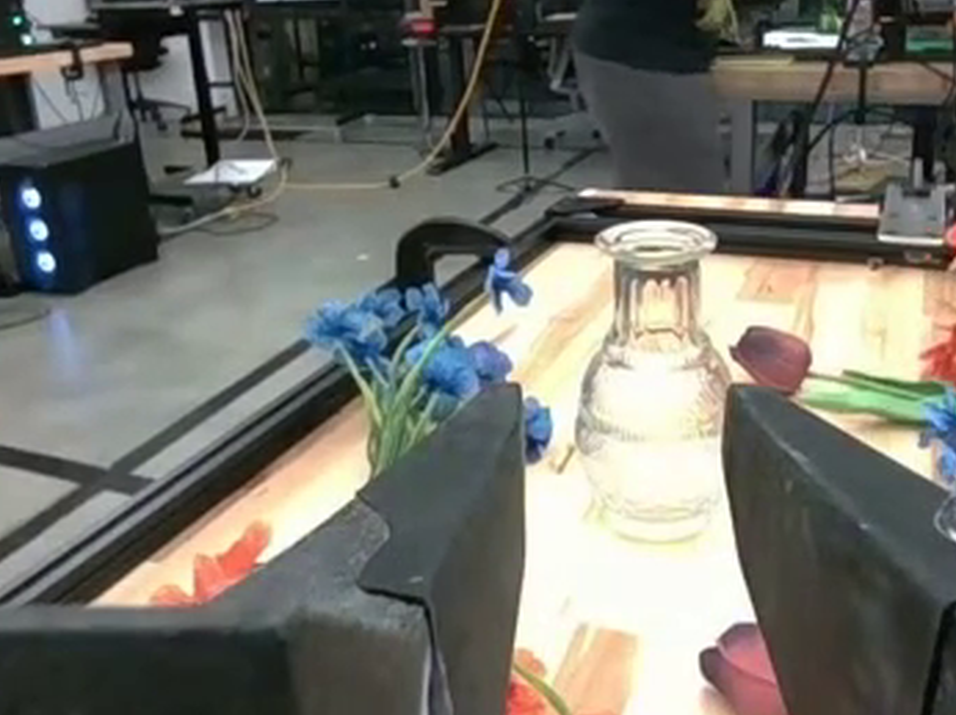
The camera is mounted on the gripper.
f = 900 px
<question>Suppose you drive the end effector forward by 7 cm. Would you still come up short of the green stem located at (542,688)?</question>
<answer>yes</answer>
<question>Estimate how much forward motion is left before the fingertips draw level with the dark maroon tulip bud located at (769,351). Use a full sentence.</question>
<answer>Along where the gripper points, the separation between its tips and the dark maroon tulip bud located at (769,351) is 38 cm.</answer>
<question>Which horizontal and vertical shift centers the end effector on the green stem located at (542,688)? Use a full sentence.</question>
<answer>Depth aside, aligning with the green stem located at (542,688) needs a move of 1 cm left and 19 cm down.</answer>
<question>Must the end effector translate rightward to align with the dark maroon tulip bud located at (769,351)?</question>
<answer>yes</answer>
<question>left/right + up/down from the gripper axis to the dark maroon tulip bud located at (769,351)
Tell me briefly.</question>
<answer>Move the gripper 12 cm right and 17 cm down.</answer>
